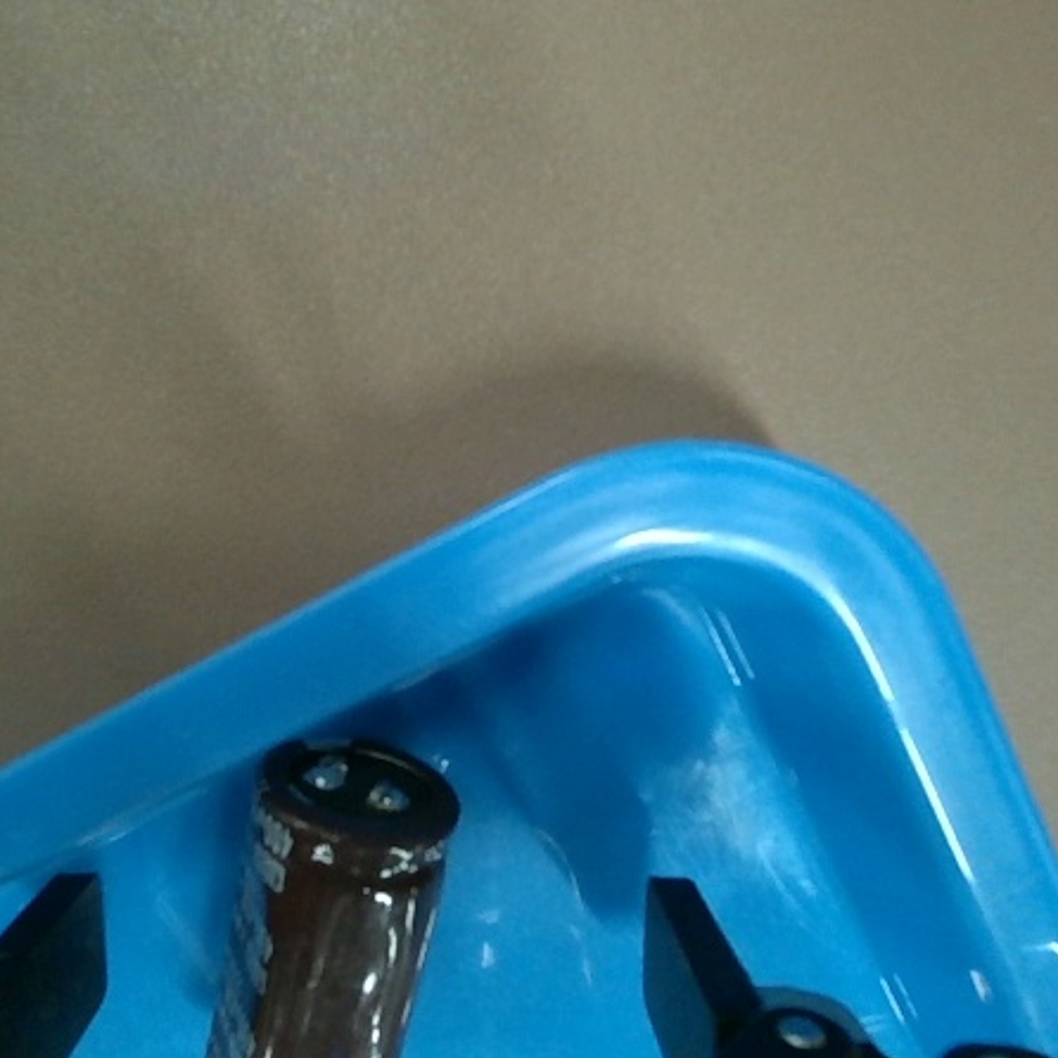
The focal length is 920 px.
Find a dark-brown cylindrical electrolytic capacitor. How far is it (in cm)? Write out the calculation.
Pixel: (354, 817)
Endpoints: (234, 929), (421, 965)
Span in the image = sqrt((421 - 234)^2 + (965 - 929)^2) = 190 px
Real span: about 2.7 cm
Distance = focal length * real span / span in the image = 920 * 2.7 / 190 = 13.1 cm
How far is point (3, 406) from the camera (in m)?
0.136
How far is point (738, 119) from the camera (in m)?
0.125
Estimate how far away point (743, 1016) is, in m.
0.114
